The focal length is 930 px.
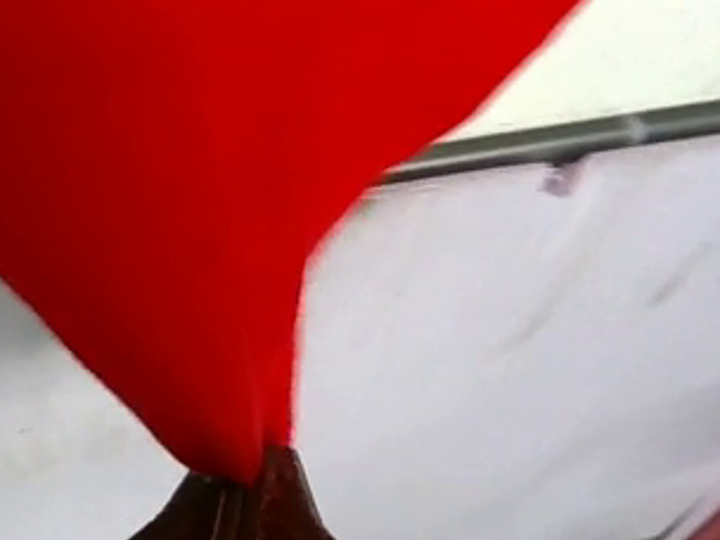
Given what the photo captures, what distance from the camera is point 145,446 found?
26.0cm

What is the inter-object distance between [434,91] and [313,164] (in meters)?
0.032

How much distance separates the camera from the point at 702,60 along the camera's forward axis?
0.829 feet

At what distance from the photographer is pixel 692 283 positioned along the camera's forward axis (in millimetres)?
361

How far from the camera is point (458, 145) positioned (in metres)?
0.229

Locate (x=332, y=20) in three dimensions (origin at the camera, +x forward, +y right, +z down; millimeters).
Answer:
(175, -5, -45)

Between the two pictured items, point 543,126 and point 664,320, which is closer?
point 543,126

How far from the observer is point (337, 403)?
297mm

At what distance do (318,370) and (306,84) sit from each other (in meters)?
0.113

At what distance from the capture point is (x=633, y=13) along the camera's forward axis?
22.3cm

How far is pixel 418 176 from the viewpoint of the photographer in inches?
8.83

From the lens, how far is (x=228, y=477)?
121mm

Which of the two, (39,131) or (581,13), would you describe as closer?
(39,131)

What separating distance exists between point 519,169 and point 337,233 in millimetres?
51

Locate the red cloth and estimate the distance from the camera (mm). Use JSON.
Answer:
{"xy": [188, 88], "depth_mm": 164}

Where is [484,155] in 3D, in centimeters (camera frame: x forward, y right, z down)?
(23.6, 3.0, -2.8)

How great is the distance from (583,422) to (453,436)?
0.312ft

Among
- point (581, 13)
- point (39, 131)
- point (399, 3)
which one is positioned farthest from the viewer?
point (581, 13)
